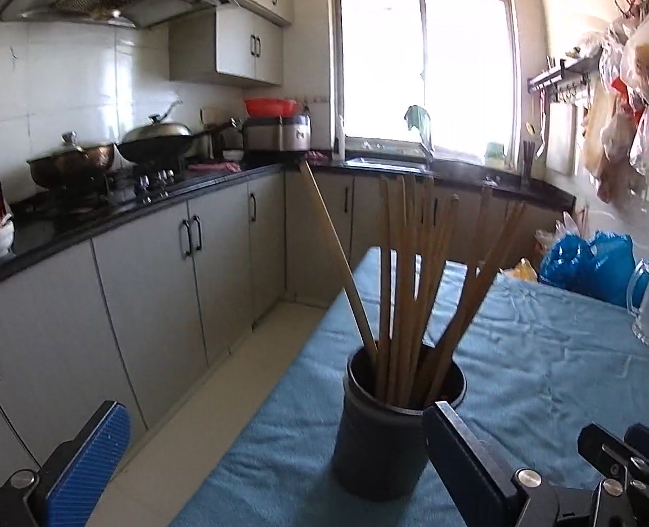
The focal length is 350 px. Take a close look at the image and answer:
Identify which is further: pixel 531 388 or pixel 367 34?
pixel 367 34

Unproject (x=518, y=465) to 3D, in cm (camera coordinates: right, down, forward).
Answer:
(18.6, 17.4, 23.8)

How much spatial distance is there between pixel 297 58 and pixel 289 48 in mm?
90

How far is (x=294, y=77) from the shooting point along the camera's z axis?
204.8cm

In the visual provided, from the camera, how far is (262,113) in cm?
189.8

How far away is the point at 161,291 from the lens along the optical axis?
97.7 cm

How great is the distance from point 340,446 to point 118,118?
158.6 centimetres

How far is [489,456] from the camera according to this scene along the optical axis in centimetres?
7.2

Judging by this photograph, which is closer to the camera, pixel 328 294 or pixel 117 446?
pixel 117 446

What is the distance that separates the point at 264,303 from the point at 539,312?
1.408 m

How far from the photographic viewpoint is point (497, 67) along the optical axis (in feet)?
5.567

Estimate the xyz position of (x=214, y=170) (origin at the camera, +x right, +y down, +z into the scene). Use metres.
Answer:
(-0.455, -0.407, 1.382)

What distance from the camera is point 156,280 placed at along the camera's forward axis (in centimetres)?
94.7

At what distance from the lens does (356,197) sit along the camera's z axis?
1648mm

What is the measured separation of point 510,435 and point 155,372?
104.3 cm

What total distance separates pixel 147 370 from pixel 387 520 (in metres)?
0.979

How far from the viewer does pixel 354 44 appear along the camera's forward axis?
1954mm

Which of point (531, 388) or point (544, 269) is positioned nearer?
point (531, 388)

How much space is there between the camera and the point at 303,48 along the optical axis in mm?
1953

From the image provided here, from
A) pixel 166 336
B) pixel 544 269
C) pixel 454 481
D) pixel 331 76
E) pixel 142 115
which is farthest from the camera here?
pixel 331 76

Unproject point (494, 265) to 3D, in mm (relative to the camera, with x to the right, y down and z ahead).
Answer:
(112, -1, 208)

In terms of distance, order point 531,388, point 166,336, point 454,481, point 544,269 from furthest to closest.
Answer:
point 166,336 > point 544,269 > point 531,388 > point 454,481
